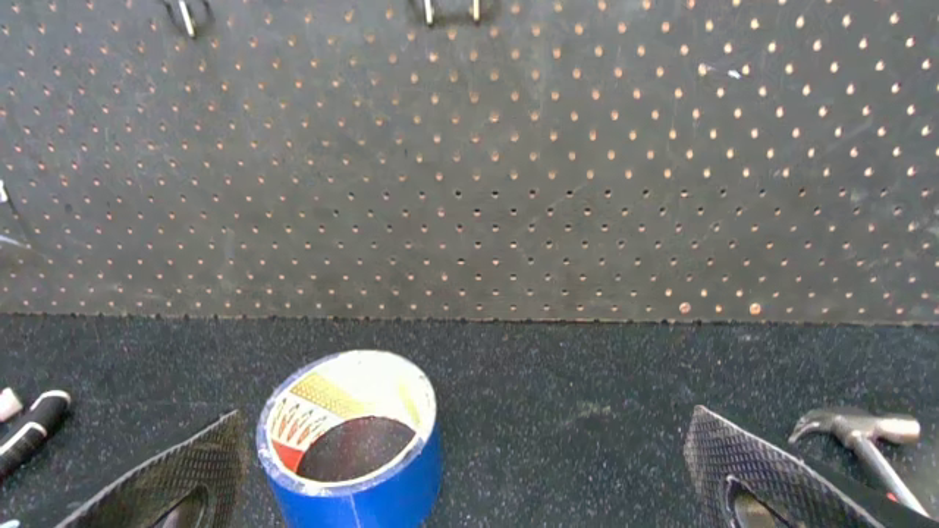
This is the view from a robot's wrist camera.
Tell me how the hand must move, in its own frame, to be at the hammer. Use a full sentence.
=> Expressed in the hand's own frame, the displacement to the hammer is 21.6 cm right, 13.0 cm down and 12.1 cm forward.
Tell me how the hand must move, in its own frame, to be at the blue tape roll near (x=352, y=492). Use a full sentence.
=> Expressed in the hand's own frame, the displacement to the blue tape roll is 4.9 cm left, 10.4 cm down and 5.8 cm forward.
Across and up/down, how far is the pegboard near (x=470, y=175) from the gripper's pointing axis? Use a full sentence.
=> Aligning the claw with the pegboard near (x=470, y=175) in gripper coordinates takes 0.3 cm left and 2.6 cm down.
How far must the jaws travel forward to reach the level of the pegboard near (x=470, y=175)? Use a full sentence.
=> The approach-axis offset between the TCP and the pegboard is 24.8 cm.
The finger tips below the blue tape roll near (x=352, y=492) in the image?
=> No.
